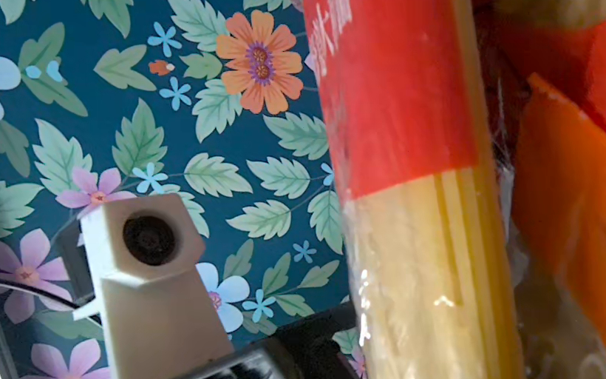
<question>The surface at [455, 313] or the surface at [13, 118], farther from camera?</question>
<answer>the surface at [13, 118]</answer>
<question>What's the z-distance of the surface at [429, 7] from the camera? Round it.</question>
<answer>roughly 8 cm</answer>
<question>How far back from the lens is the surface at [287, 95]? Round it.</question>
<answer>roughly 66 cm</answer>
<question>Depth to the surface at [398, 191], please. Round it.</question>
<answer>roughly 9 cm</answer>
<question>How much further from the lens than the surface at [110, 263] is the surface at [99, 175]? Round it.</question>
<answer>roughly 43 cm</answer>
